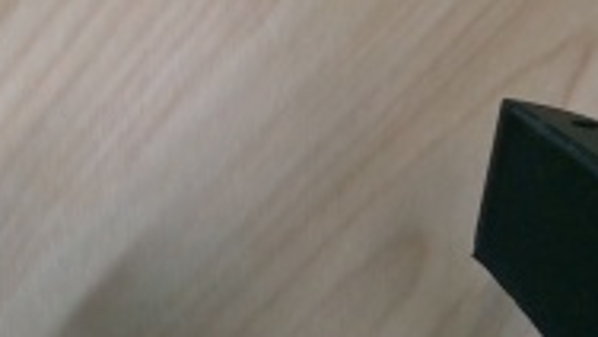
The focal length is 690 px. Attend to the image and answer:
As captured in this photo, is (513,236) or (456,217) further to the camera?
(456,217)

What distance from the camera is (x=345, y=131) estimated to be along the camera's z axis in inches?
5.19

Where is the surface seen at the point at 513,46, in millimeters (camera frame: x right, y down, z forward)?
(39, -23, 138)

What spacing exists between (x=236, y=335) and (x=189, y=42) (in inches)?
2.29

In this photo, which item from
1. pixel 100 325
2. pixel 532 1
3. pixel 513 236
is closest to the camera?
pixel 513 236

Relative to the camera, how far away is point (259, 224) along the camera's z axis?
0.125m

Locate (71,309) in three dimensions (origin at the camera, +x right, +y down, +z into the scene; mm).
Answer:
(-41, 25, 119)

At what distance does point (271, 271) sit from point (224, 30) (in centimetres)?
5.0

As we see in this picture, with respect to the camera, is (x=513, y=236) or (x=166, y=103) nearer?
(x=513, y=236)

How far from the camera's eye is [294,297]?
0.121 m

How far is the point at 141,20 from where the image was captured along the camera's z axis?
139 millimetres

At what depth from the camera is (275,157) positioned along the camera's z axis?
5.11 inches

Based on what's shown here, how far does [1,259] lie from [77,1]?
2.21 inches

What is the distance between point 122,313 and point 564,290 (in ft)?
0.232

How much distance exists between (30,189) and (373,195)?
0.064 m

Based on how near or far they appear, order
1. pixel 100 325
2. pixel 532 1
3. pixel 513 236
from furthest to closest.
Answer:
pixel 532 1
pixel 100 325
pixel 513 236

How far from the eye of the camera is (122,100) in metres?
0.133

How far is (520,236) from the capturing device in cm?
9.4

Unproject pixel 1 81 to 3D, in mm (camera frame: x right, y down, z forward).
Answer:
(-61, -18, 134)

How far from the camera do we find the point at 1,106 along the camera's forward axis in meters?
0.132

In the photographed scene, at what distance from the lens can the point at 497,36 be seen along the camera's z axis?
13.9 centimetres
